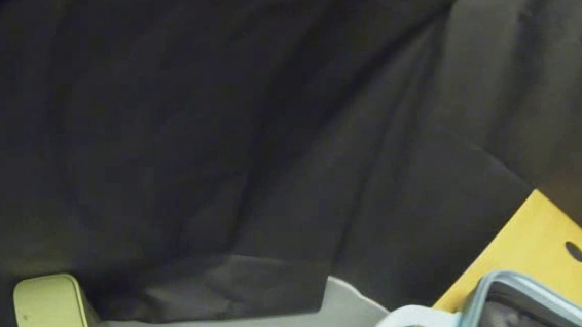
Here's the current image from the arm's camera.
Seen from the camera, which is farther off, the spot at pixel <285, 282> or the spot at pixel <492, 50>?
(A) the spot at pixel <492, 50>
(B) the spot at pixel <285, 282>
(B)
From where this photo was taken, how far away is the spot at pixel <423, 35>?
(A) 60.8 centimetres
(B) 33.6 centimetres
(A)
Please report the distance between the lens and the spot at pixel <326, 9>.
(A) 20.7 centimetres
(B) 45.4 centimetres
(B)
